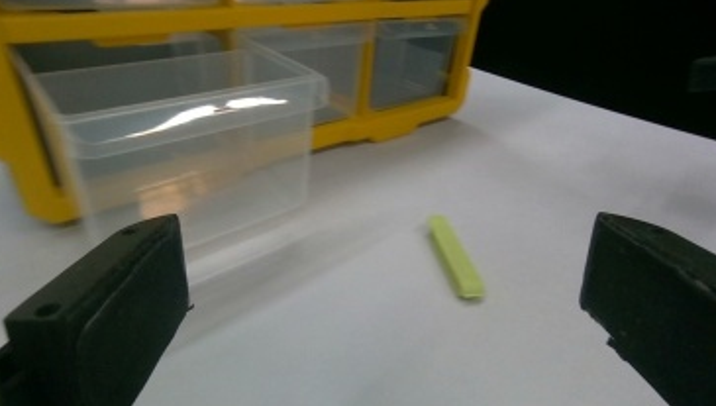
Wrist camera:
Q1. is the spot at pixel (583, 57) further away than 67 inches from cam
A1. no

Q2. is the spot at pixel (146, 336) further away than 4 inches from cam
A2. no

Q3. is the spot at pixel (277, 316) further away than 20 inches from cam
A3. no

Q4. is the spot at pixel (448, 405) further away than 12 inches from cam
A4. no

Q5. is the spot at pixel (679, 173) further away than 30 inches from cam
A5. no

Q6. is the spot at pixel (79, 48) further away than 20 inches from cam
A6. no

